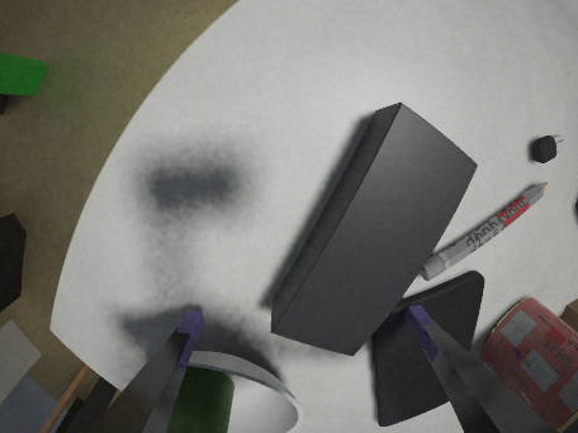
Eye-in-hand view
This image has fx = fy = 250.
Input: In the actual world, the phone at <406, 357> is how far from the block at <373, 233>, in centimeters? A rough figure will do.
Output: About 10 cm.
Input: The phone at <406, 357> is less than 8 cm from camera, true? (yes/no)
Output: No.
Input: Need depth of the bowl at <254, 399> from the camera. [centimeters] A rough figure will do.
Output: About 14 cm.
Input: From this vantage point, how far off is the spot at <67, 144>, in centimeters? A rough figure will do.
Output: About 77 cm.
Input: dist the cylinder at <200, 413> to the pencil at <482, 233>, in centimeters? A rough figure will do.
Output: About 17 cm.
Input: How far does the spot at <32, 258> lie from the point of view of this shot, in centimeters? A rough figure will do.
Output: About 94 cm.
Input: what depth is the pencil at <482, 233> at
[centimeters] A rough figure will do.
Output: About 10 cm.
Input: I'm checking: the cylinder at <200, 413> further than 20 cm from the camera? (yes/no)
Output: No.
